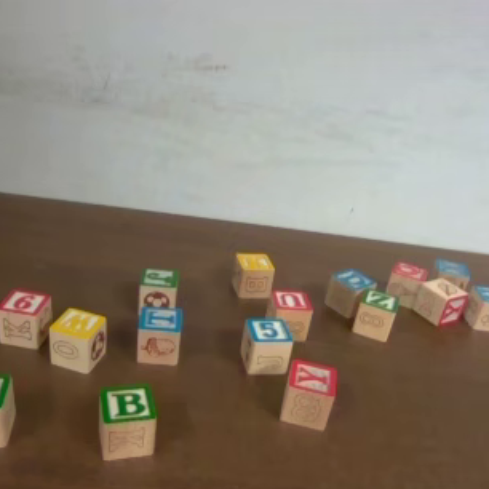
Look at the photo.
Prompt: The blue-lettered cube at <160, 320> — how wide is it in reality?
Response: Probably around 2.9 cm.

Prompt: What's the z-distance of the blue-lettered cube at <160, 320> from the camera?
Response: I'd estimate 37.3 cm.

